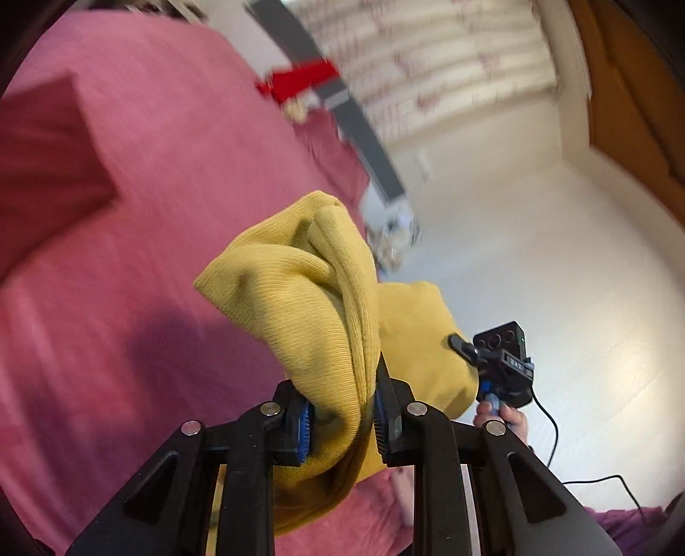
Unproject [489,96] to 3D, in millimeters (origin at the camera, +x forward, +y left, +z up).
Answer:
(1422, -1163, 1525)

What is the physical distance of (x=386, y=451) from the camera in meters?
0.068

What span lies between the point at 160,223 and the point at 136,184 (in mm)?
69

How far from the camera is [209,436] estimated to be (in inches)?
2.59

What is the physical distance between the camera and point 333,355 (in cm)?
8.6

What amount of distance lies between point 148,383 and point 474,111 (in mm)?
2348

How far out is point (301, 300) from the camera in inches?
3.49

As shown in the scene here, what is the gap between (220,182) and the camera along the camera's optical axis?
454 millimetres

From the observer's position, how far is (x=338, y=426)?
0.285 feet

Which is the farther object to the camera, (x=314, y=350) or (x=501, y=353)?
(x=501, y=353)

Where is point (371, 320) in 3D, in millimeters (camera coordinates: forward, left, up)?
(96, -11, -12)

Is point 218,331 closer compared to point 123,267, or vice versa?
point 123,267

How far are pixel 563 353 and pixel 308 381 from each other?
1.810 m

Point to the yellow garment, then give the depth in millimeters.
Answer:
[300,295], 89 millimeters

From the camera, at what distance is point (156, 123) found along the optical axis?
12.30 inches

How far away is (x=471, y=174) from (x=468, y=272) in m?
0.890

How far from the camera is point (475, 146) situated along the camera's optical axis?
5.810 ft

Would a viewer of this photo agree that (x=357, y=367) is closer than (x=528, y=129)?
Yes

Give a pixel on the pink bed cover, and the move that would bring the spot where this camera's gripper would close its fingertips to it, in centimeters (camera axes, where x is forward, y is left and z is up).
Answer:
[141,193], offset (12.7, 26.5, 16.1)
